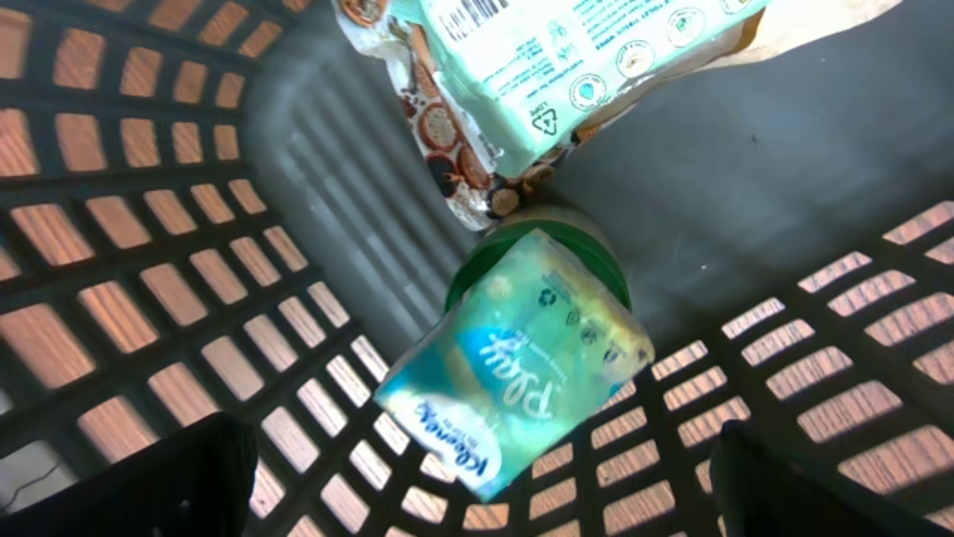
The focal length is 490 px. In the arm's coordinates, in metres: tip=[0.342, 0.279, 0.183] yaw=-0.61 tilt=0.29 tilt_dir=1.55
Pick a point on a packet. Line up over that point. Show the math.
Packet: at (531, 352)
Where the gripper would land: (501, 351)
Gap right in the picture ≈ 0.009 m
Gap up in the picture ≈ 0.000 m
Picture right, in the arm's axes = (cos(yaw), sin(yaw)) = (cos(-0.61), sin(-0.61)) = (0.820, -0.573)
Picture up, in the arm's axes = (-sin(yaw), cos(yaw)) = (0.573, 0.820)
Move = gap right × picture right + gap up × picture up = 0.009 × (0.820, -0.573) + 0.000 × (0.573, 0.820) = (0.007, -0.005) m
Goal = tip + move = (0.342, 0.279) + (0.007, -0.005) = (0.349, 0.274) m
Length of the move = √(0.007² + (-0.005)²) = 0.009 m
Lined up to begin with (within 0.02 m)? 0.009 < 0.02, so yes
